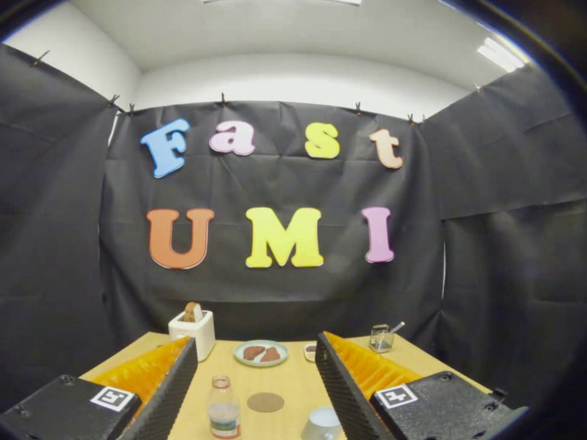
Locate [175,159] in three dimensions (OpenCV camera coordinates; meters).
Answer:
(-0.583, -0.370, 1.107)

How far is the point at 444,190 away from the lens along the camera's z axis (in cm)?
120.9

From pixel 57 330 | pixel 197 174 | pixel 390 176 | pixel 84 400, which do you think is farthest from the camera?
pixel 390 176

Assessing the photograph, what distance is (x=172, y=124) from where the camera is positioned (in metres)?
1.157

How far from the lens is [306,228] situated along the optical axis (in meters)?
1.117

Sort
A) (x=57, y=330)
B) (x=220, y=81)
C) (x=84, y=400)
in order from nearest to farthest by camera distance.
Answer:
(x=84, y=400), (x=57, y=330), (x=220, y=81)

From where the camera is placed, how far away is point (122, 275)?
90.6cm

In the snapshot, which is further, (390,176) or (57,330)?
(390,176)

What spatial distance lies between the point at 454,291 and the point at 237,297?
1.116 metres

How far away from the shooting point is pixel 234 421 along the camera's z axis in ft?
0.868

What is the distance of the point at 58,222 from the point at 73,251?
6.74 inches

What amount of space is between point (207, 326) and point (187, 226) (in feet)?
1.717

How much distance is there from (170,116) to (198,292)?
44.92 inches

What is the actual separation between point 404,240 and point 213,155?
1089 millimetres

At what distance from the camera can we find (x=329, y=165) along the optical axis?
1.230 m

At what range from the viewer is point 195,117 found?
47.07 inches

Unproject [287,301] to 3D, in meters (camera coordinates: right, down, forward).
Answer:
(-0.018, 0.404, 1.003)

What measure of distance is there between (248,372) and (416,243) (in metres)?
1.065

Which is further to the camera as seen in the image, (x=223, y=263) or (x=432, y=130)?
(x=432, y=130)

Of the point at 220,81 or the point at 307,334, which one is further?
the point at 220,81

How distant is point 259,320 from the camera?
0.959 metres

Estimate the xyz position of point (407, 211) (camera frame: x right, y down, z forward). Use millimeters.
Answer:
(624, -71, 1226)

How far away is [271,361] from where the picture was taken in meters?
0.665
